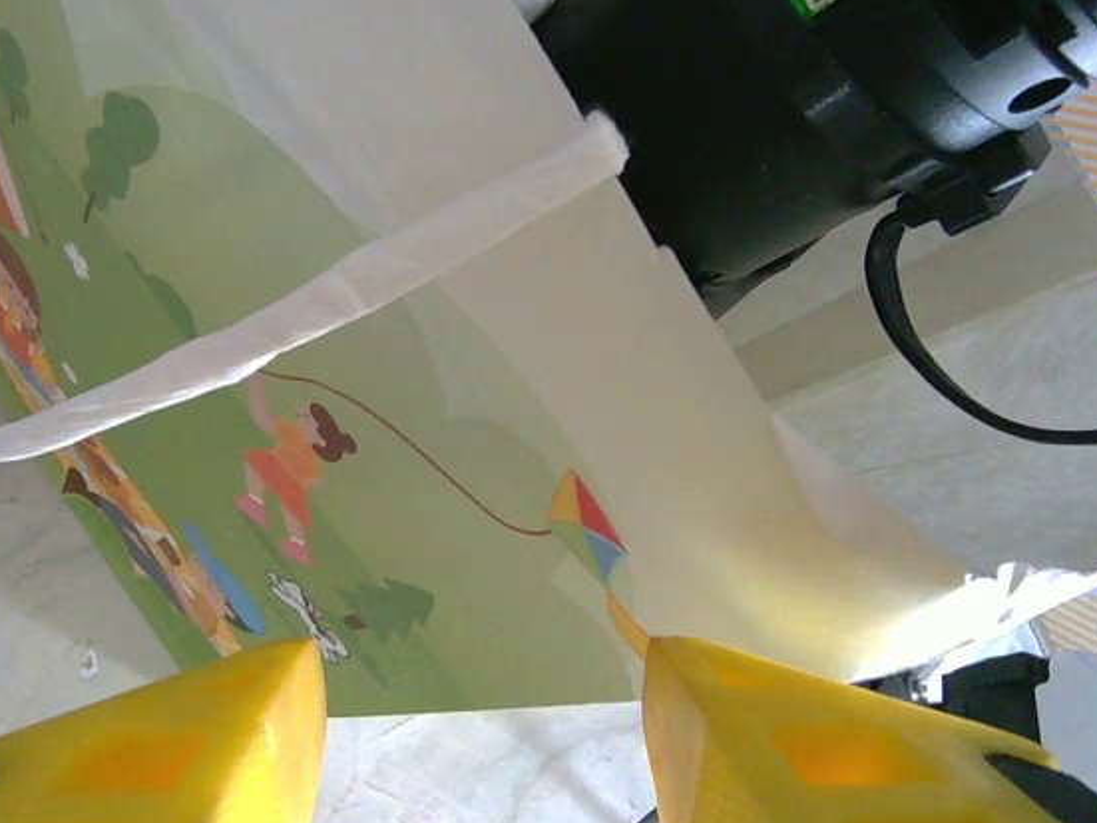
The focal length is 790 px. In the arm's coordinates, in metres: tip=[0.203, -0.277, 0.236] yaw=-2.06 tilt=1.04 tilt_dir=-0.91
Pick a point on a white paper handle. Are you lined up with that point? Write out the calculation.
White paper handle: at (401, 262)
Spot straight below the gripper: (100, 735)
Gap right in the picture ≈ -0.020 m, ignoring height (the point only appears right of the landing spot because of the viewpoint)
Gap up in the picture ≈ 0.044 m
Picture right, in the arm's axes = (cos(yaw), sin(yaw)) = (cos(-2.06), sin(-2.06)) = (-0.470, -0.883)
Picture up, in the arm's axes = (-sin(yaw), cos(yaw)) = (0.883, -0.470)
Move = gap right × picture right + gap up × picture up = -0.020 × (-0.470, -0.883) + 0.044 × (0.883, -0.470) = (0.048, -0.003) m
Target = tip + move = (0.203, -0.277) + (0.048, -0.003) = (0.251, -0.280) m
Length of the move = √(0.048² + (-0.003)²) = 0.048 m
Lined up (within 0.02 m)? 0.048 ≥ 0.02, so no
